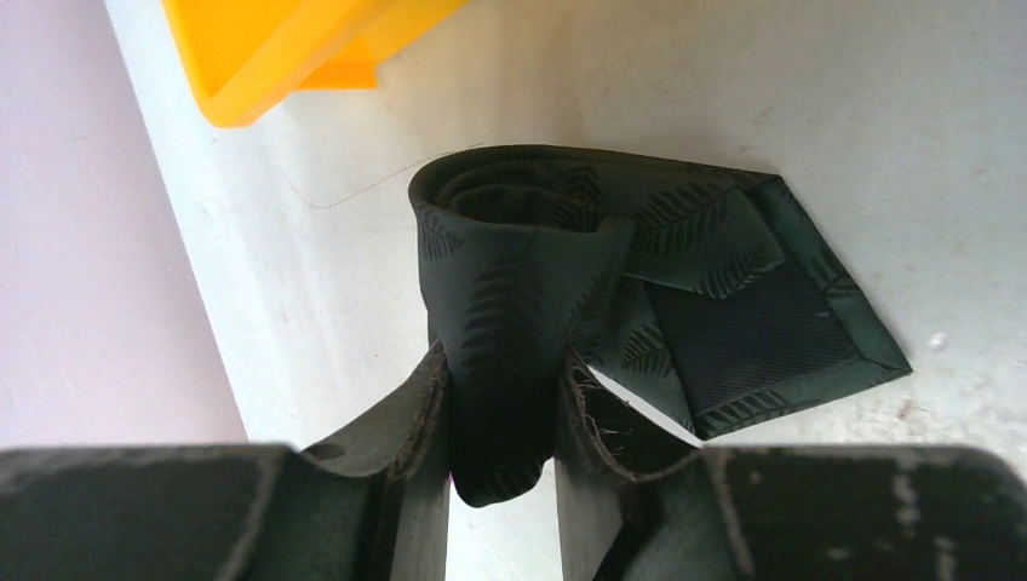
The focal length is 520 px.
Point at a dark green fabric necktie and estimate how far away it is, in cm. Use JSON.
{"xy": [650, 263], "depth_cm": 15.9}
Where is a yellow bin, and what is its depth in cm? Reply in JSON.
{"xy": [337, 36], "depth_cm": 14.3}
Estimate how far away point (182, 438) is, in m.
0.54
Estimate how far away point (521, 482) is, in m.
0.13
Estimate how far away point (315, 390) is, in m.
0.35
